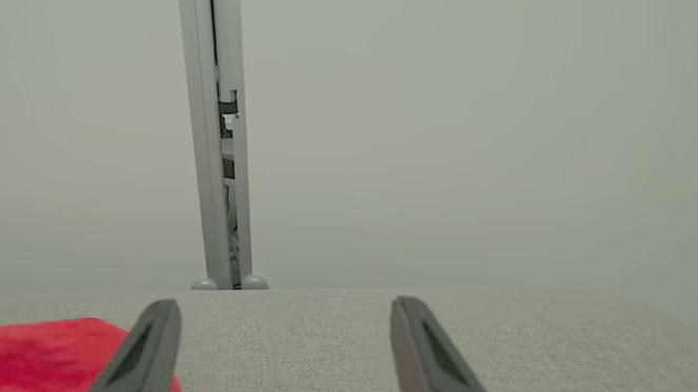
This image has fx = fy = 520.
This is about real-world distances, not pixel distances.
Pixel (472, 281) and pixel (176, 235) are 412 mm apart.
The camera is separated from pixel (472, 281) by 751 mm.
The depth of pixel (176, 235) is 678 mm.
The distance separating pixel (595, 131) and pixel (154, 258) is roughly 590 mm.
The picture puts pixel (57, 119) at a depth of 611 mm.
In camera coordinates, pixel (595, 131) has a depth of 697 mm.
